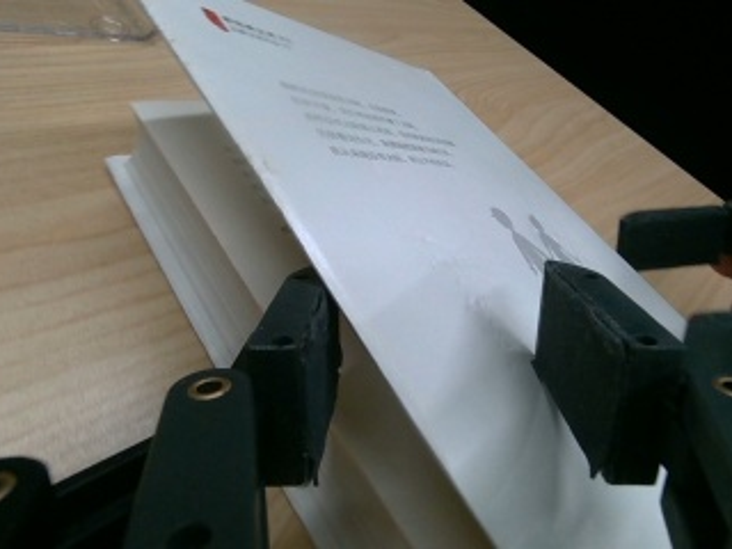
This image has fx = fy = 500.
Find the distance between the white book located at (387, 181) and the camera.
12.2 cm.

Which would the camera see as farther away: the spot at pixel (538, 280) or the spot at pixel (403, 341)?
The spot at pixel (538, 280).

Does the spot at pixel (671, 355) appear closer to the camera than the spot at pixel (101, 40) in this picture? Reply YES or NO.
YES.

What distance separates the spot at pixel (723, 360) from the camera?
12.3 cm.

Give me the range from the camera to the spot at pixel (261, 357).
6.9 cm.

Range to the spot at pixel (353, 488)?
9.9 cm.

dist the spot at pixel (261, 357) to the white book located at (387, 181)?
6.6 cm.

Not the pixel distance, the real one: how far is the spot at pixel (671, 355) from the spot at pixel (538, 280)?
8.0 cm.

